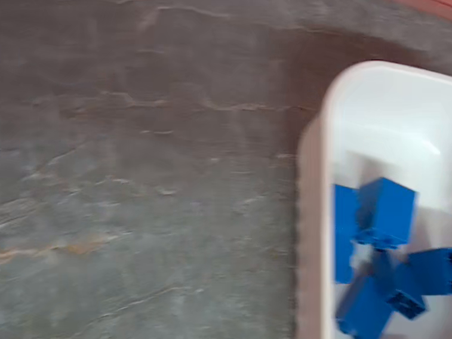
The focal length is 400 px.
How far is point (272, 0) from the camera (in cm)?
33.7
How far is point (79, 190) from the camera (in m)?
0.270
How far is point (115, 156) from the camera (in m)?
0.280
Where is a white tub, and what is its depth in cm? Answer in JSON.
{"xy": [415, 127], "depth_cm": 33.4}
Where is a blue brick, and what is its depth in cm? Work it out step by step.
Location: (383, 199)
Edge pixels: (383, 249), (387, 179)
Apparent size = sqrt((387 - 383)**2 + (249 - 179)**2) = 70 px
Actual size ~ 4.8 cm
Depth = focal length * actual size / apparent size = 400 * 4.8 / 70 = 27.4 cm
